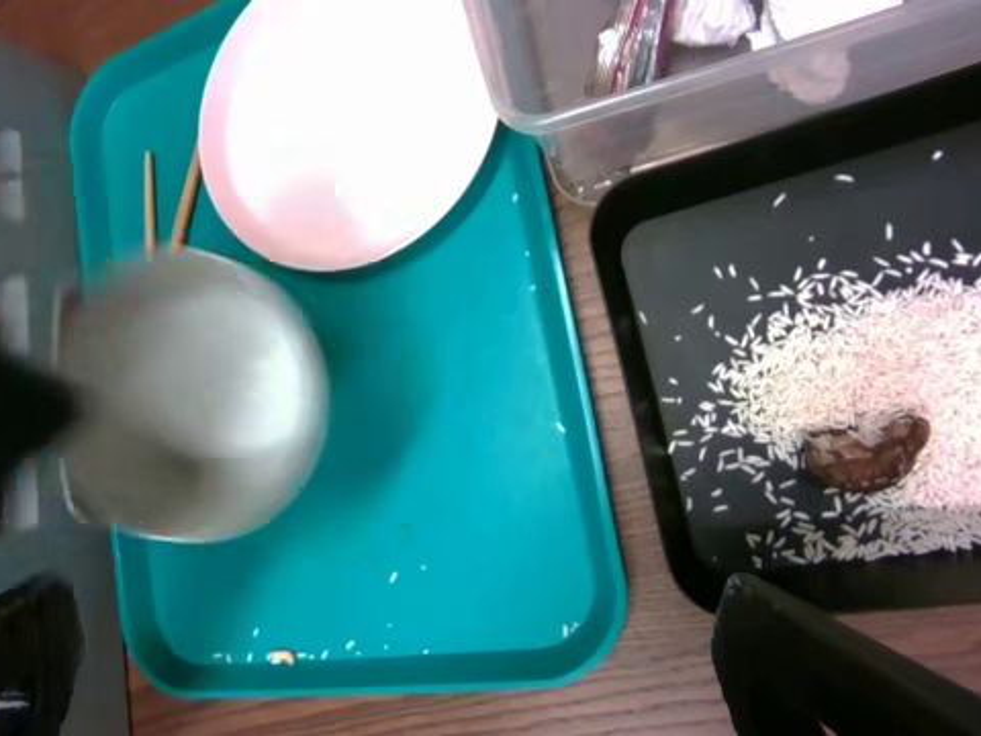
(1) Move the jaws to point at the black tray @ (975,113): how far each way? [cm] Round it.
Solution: right: 23, up: 5
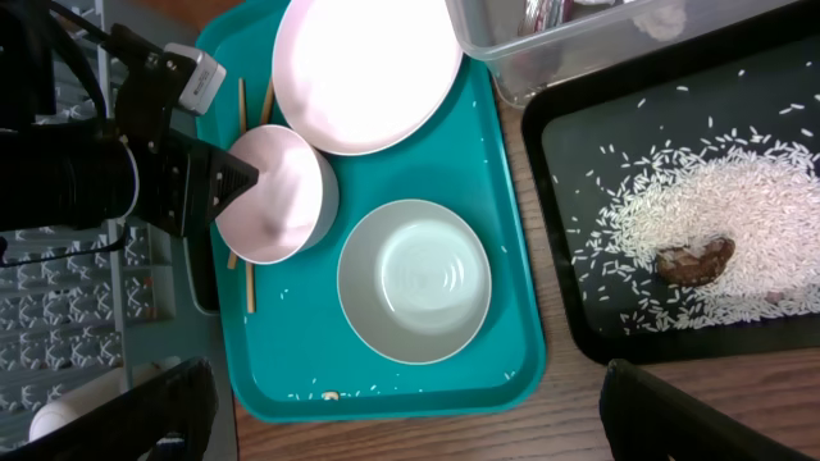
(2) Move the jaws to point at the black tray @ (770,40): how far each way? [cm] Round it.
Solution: right: 22, up: 7
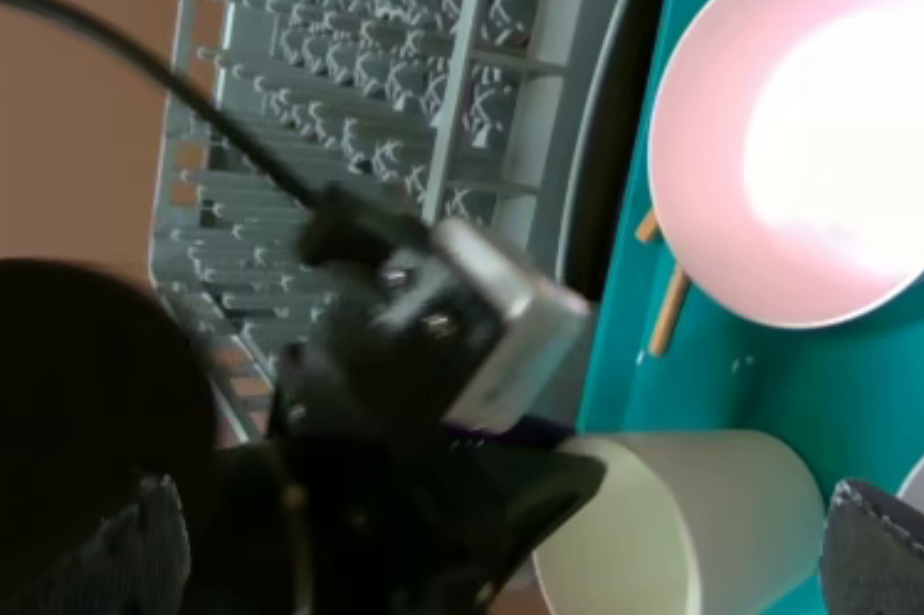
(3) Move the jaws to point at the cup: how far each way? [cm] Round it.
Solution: right: 6, down: 11
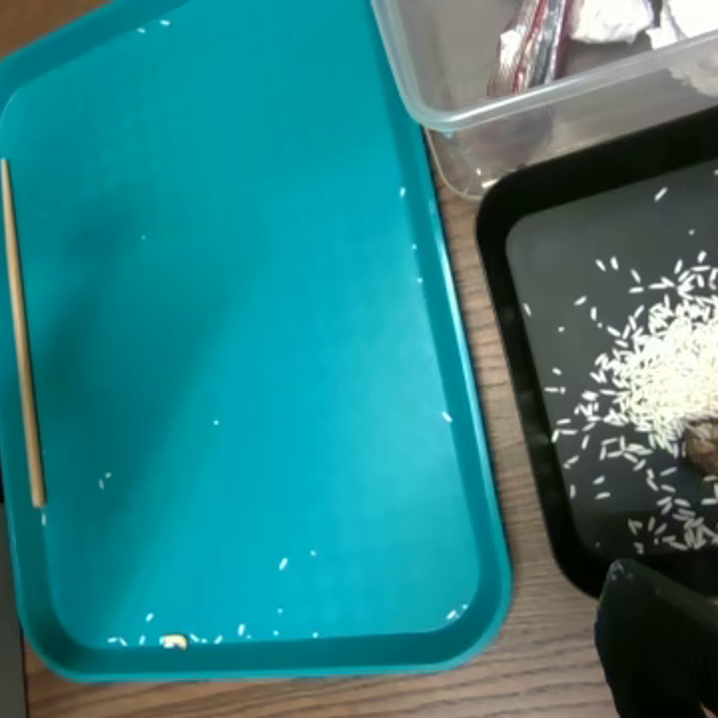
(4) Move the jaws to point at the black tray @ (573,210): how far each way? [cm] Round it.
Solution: right: 13, up: 1
